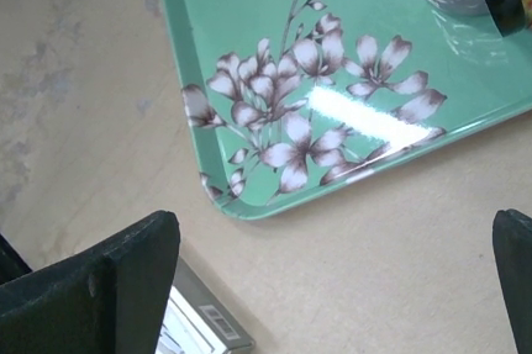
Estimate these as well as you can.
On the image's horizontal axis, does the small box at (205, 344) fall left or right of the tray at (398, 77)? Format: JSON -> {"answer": "left"}
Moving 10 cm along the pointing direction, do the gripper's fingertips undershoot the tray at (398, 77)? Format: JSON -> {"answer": true}
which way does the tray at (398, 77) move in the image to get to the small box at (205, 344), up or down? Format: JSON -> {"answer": "down"}
